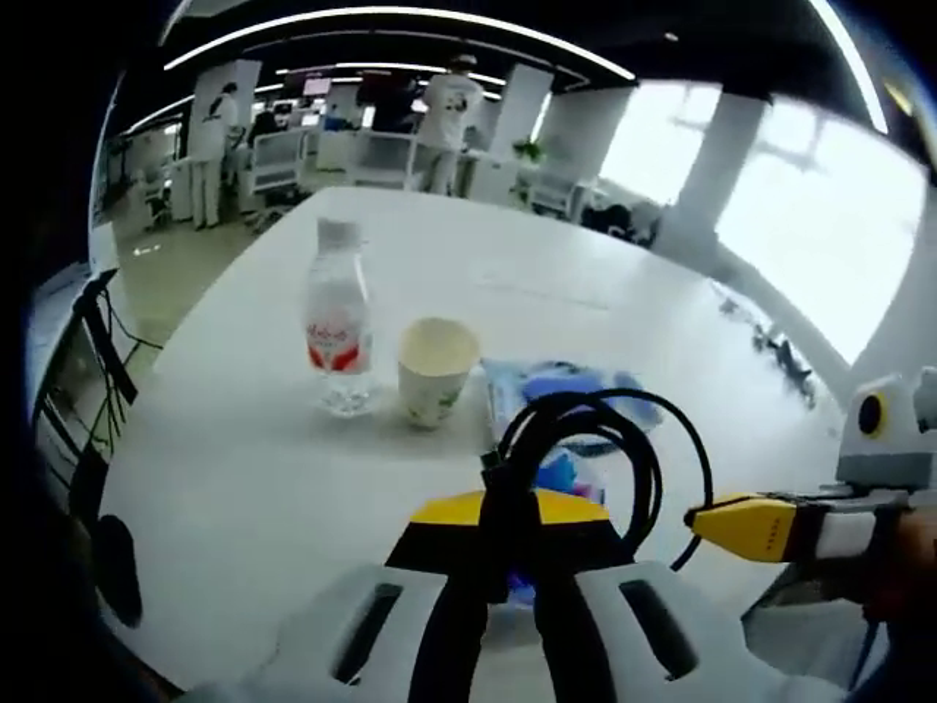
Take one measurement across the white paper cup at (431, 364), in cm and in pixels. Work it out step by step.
Physical size ≈ 9.1 cm
Opposite edges: (406, 413), (454, 321)
Apparent size = √((454 - 406)² + (413 - 321)²) = 104 px
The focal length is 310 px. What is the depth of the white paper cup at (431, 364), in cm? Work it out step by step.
Depth = focal length × physical size / apparent size = 310 × 9.1 / 104 = 27.1 cm
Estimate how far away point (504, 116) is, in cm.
405.5
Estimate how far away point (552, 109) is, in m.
4.486
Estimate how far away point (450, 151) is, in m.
2.167
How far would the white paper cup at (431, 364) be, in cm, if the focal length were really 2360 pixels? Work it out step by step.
Depth = focal length × physical size / apparent size = 2360 × 9.1 / 104 = 206.5 cm
